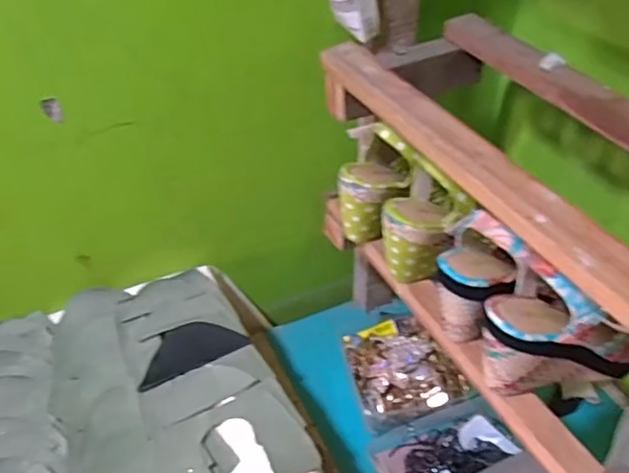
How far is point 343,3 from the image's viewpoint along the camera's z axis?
663 millimetres

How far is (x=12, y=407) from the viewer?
680 millimetres

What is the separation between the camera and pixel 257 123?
2.601ft

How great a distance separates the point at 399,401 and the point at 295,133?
377 millimetres

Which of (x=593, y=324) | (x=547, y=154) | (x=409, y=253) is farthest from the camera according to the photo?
(x=547, y=154)

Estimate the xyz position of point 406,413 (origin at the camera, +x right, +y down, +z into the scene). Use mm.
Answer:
(120, 233, 767)

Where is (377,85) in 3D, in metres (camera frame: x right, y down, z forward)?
(0.063, -0.149, 0.623)

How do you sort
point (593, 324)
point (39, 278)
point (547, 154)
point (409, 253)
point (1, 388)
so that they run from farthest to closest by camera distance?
point (547, 154) > point (39, 278) > point (1, 388) > point (409, 253) > point (593, 324)

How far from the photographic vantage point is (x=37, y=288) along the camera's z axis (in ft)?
2.55

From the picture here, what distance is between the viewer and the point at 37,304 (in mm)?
784

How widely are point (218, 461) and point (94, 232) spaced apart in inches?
13.41

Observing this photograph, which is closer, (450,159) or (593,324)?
(593,324)

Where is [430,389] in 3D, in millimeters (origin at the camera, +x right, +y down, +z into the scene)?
(152, 201, 774)

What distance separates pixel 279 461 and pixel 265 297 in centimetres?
35.2

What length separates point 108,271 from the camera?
2.660 feet

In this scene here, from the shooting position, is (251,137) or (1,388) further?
(251,137)

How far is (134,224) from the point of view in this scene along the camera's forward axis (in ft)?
2.62

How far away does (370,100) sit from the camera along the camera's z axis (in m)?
0.62

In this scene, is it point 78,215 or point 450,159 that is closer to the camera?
point 450,159

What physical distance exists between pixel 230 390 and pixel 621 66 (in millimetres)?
598

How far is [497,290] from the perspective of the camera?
54.4cm

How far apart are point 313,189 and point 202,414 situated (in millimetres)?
347

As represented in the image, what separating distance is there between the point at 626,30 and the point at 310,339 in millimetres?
591
